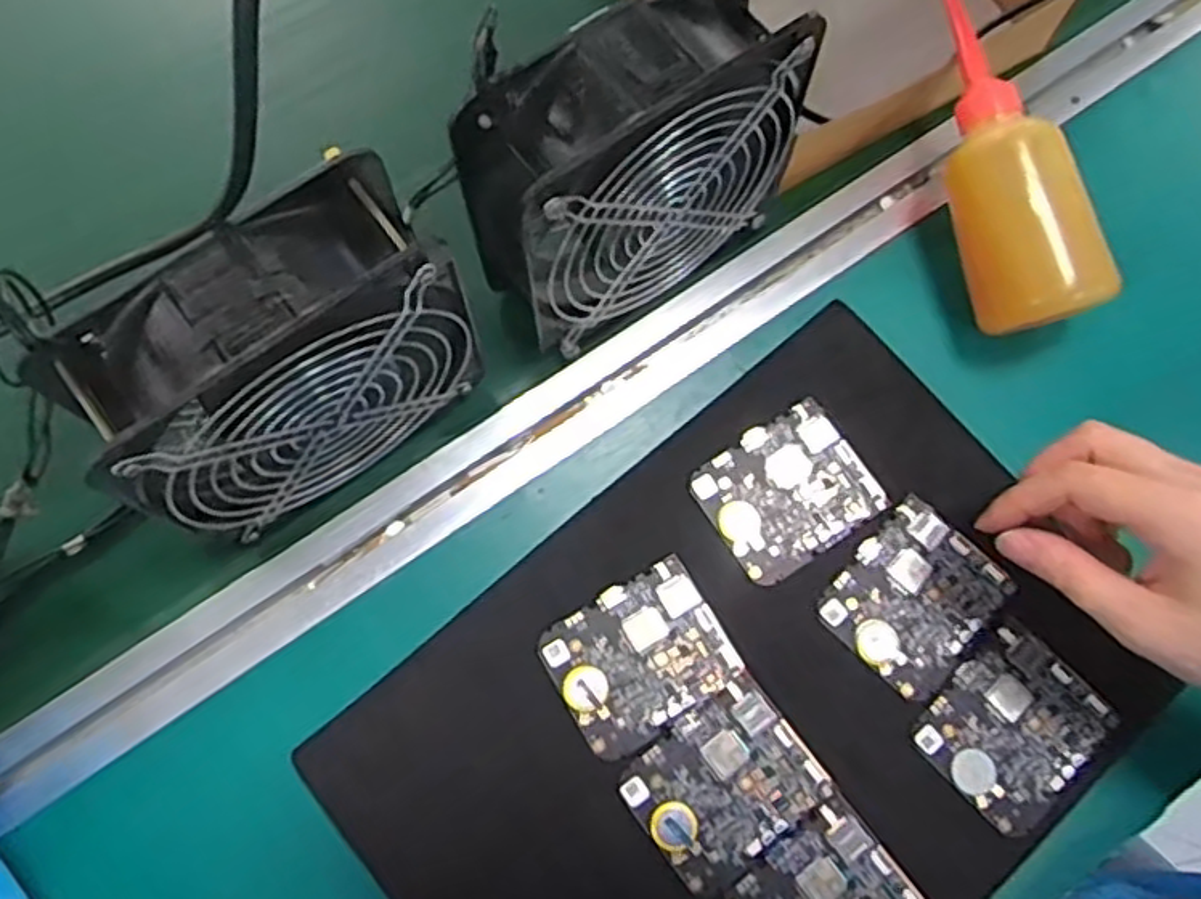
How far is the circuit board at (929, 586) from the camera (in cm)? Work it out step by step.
Edge pixels: (970, 540), (864, 663)
Actual size ≈ 7.7 cm
Apparent size = √((970 - 864)² + (663 - 540)²) = 162 px
Focal length ≈ 900 px
Depth = focal length × actual size / apparent size = 900 × 7.7 / 162 = 42.8 cm
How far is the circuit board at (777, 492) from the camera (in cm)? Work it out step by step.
Edge pixels: (719, 535), (850, 445)
Actual size ≈ 7.7 cm
Apparent size = √((850 - 719)² + (535 - 445)²) = 159 px
Depth = focal length × actual size / apparent size = 900 × 7.7 / 159 = 43.6 cm
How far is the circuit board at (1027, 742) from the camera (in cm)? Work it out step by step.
Edge pixels: (1072, 669), (959, 794)
Actual size ≈ 7.6 cm
Apparent size = √((1072 - 959)² + (794 - 669)²) = 169 px
Depth = focal length × actual size / apparent size = 900 × 7.6 / 169 = 40.5 cm
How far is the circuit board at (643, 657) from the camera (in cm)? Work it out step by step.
Edge pixels: (565, 704), (712, 610)
Actual size ≈ 8.0 cm
Apparent size = √((712 - 565)² + (704 - 610)²) = 174 px
Depth = focal length × actual size / apparent size = 900 × 8.0 / 174 = 41.4 cm
